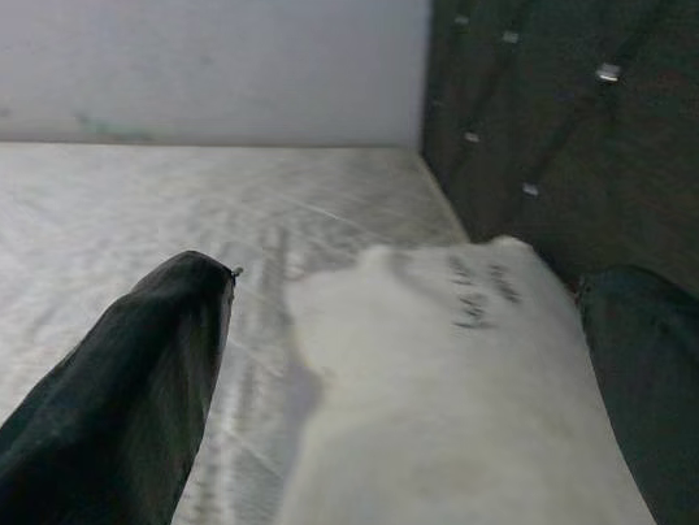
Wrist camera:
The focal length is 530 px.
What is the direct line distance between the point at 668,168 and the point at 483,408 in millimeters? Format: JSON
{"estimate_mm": 252}
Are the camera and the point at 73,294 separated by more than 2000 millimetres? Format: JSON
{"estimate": false}
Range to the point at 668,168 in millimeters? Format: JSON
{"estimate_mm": 424}
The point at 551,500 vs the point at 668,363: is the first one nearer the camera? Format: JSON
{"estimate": false}
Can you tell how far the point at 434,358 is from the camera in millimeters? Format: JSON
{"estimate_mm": 430}
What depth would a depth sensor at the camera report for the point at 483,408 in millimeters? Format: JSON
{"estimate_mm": 377}
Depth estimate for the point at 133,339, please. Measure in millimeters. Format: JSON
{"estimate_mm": 68}
